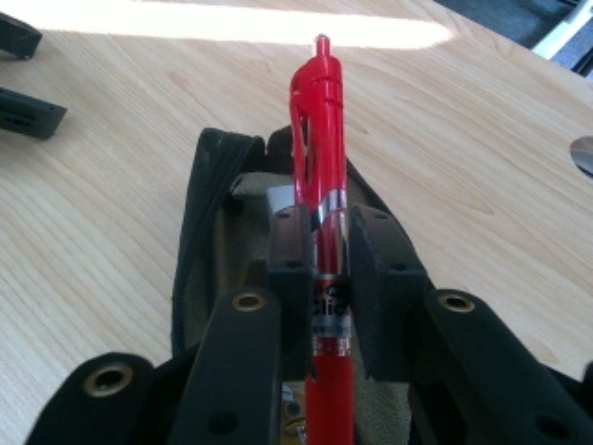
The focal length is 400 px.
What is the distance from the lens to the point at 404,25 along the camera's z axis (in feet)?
1.190

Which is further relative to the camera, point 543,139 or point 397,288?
point 543,139

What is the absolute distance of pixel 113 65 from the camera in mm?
301

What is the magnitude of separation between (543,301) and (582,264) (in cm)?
4.2

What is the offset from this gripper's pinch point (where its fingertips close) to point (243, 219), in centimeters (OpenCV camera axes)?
(-3.7, -0.8, 12.2)

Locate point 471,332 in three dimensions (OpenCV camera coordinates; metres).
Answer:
(0.028, 0.017, 0.064)

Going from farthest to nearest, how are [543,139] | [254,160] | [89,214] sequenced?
[543,139]
[89,214]
[254,160]

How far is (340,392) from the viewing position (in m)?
0.094

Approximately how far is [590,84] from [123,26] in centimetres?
39.5

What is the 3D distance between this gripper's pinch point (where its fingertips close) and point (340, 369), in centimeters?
3.4

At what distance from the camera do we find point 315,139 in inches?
4.77

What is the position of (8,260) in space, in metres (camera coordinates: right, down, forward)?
(-0.155, 0.020, 0.212)

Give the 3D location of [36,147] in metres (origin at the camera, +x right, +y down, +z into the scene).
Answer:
(-0.167, -0.048, 0.253)

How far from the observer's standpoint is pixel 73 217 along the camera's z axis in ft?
0.751

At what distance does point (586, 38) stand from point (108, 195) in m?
1.862

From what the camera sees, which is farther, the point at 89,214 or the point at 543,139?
the point at 543,139

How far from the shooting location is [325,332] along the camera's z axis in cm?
9.6

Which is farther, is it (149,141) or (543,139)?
(543,139)

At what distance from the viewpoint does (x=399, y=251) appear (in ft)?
0.272

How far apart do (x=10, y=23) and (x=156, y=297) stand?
0.742 feet

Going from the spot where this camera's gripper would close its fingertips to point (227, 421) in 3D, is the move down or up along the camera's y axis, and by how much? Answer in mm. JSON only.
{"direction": "down", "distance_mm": 18}

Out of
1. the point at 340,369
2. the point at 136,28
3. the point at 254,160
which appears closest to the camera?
the point at 340,369

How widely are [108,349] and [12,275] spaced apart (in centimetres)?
6.9

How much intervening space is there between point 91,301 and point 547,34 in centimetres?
178.8

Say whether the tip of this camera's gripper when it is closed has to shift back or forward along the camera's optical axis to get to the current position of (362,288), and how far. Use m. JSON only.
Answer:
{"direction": "back", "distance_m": 0.024}

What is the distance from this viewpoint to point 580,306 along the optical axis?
0.232 m

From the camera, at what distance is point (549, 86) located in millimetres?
336
